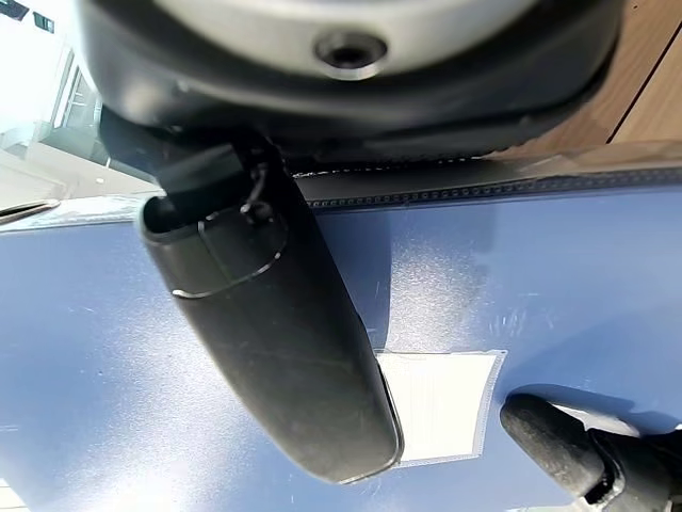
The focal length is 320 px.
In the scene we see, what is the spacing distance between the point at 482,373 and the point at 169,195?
0.118 m

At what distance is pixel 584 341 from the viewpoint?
0.115 meters

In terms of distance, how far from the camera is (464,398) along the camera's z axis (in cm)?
12.7

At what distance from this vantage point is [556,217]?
0.091 meters

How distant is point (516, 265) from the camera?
0.099 metres

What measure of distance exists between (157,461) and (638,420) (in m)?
0.196

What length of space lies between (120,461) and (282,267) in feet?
0.436

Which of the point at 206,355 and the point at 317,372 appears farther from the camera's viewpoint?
the point at 206,355

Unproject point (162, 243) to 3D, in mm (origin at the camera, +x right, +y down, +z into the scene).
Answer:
(-33, -4, 60)

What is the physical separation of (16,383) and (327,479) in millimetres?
121

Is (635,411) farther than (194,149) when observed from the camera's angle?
Yes

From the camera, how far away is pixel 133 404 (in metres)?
0.122

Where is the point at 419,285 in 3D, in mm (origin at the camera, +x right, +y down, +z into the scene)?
(25, 6, 102)

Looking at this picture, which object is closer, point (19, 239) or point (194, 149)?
point (194, 149)

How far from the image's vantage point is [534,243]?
0.311 feet

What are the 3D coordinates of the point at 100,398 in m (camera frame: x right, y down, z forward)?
(-0.090, 0.049, 0.122)

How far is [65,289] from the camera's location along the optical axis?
0.110 m

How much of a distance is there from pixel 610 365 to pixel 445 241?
85 mm

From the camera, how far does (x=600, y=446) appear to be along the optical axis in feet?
0.381

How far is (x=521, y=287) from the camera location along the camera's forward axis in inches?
4.08

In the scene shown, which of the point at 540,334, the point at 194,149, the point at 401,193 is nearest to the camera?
the point at 194,149

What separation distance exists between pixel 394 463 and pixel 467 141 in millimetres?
88

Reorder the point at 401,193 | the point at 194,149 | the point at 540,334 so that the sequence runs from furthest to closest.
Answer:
the point at 540,334 > the point at 401,193 > the point at 194,149
